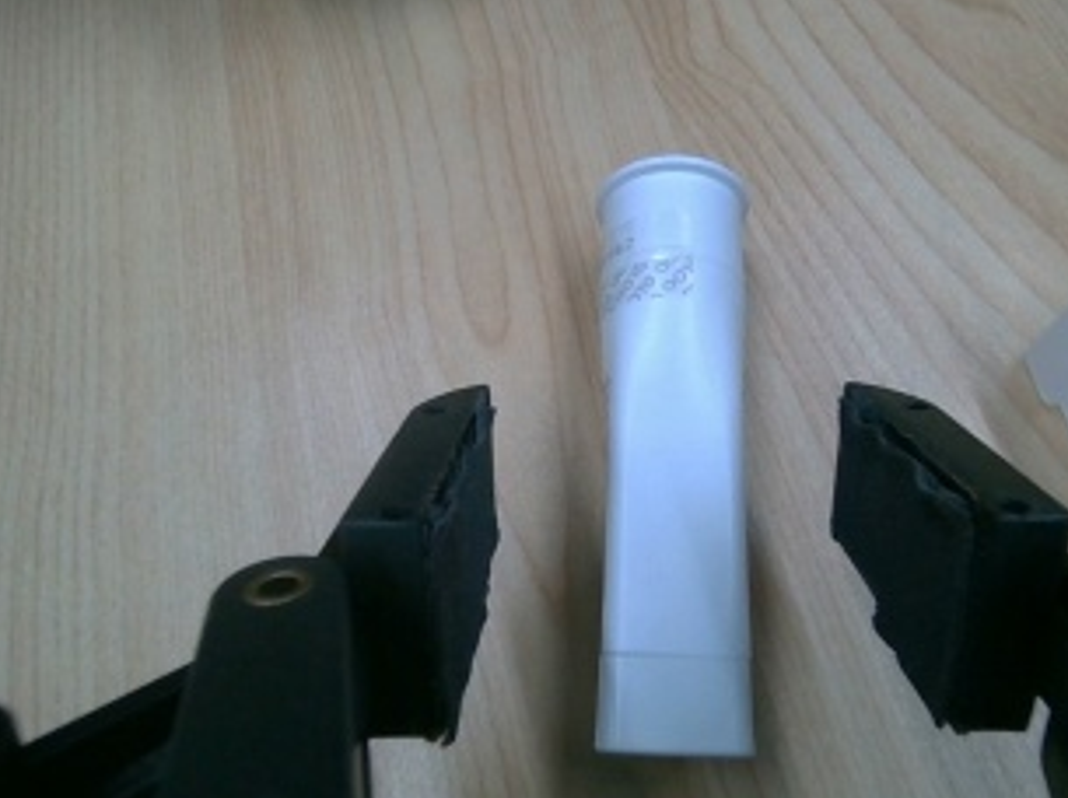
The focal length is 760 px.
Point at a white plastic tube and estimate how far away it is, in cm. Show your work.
Position in the image: (667, 477)
Edges: (675, 155), (675, 754)
Size in pixels = 754 - 155 = 599 px
Real size ≈ 8.8 cm
Distance = focal length · real size / size in pixels = 760 · 8.8 / 599 = 11.2 cm
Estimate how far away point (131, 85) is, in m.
0.168
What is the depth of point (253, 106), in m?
0.165
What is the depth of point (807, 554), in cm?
12.2
